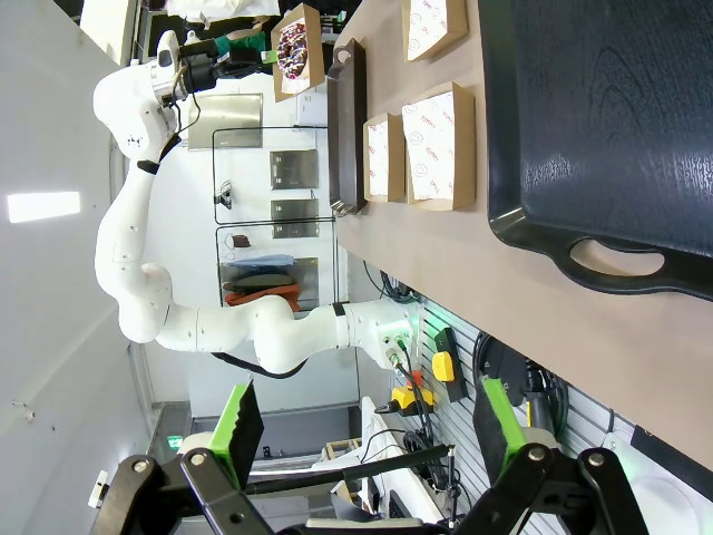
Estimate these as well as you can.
Need to know the nearer one: the spot at pixel (215, 133) or the spot at pixel (595, 298).
=> spot at pixel (595, 298)
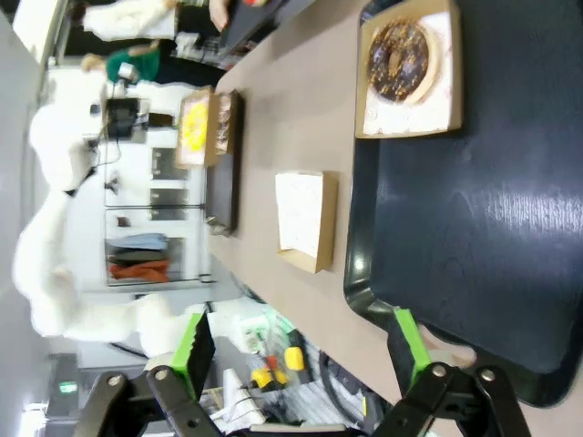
Need to know the nearer one: the spot at pixel (387, 195) or the spot at pixel (189, 286).
=> spot at pixel (387, 195)
